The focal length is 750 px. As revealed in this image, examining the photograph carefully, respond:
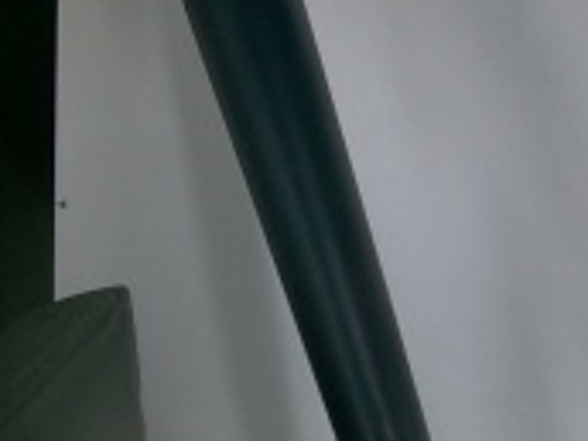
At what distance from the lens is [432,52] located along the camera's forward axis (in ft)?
0.695

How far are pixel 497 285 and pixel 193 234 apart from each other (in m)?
0.084

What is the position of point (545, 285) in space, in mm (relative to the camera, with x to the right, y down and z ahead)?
(66, 17, 188)

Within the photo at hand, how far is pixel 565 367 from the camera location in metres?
0.182

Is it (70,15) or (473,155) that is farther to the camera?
(70,15)

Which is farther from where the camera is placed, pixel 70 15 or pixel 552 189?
pixel 70 15

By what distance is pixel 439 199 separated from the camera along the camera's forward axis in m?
0.200

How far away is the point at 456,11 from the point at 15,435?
0.180m

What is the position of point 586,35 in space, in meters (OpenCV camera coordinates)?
(0.083, -0.053, 0.205)

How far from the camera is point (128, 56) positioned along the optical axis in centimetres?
22.7

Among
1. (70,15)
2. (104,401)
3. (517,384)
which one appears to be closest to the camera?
(104,401)

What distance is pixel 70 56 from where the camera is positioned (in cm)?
23.0

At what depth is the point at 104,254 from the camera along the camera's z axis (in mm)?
212

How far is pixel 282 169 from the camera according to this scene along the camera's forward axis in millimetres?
92

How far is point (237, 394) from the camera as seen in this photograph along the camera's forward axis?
19.6cm

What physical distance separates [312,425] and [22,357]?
0.122 metres

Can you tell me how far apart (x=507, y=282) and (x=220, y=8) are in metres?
0.116

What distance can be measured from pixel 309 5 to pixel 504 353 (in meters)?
0.115

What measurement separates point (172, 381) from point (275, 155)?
0.121m

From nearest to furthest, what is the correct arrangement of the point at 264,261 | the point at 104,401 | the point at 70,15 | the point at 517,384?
1. the point at 104,401
2. the point at 517,384
3. the point at 264,261
4. the point at 70,15

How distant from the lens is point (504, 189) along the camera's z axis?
7.77 inches

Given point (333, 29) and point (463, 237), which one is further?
point (333, 29)

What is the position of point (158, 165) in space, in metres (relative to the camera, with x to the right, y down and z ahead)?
(-0.036, -0.015, 0.216)
